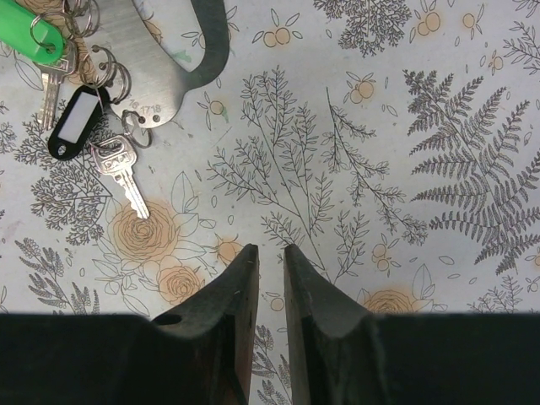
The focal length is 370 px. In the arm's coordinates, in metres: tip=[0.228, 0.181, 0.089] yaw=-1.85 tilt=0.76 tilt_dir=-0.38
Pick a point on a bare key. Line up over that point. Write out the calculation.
Bare key: pixel (113, 164)
Spot straight below the gripper: (258, 219)
Gap right in the picture ≈ -0.087 m
Gap up in the picture ≈ 0.035 m
Picture right, in the arm's axes = (cos(yaw), sin(yaw)) = (cos(-1.85), sin(-1.85)) = (-0.276, -0.961)
Picture up, in the arm's axes = (-sin(yaw), cos(yaw)) = (0.961, -0.276)
Move = gap right · picture right + gap up · picture up = -0.087 · (-0.276, -0.961) + 0.035 · (0.961, -0.276) = (0.058, 0.074) m
Goal = tip + move = (0.228, 0.181) + (0.058, 0.074) = (0.286, 0.255) m
Distance to move = √(0.058² + 0.074²) = 0.094 m
Lined up to begin with (within 0.02 m)? 0.094 ≥ 0.02, so no
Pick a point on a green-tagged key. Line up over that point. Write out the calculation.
Green-tagged key: pixel (7, 18)
Spot straight below the gripper: (258, 219)
Gap right in the picture ≈ -0.138 m
Gap up in the picture ≈ 0.114 m
Picture right, in the arm's axes = (cos(yaw), sin(yaw)) = (cos(-1.85), sin(-1.85)) = (-0.276, -0.961)
Picture up, in the arm's axes = (-sin(yaw), cos(yaw)) = (0.961, -0.276)
Move = gap right · picture right + gap up · picture up = -0.138 · (-0.276, -0.961) + 0.114 · (0.961, -0.276) = (0.148, 0.101) m
Goal = tip + move = (0.228, 0.181) + (0.148, 0.101) = (0.376, 0.282) m
Distance to move = √(0.148² + 0.101²) = 0.179 m
Lined up to begin with (within 0.02 m)? 0.179 ≥ 0.02, so no
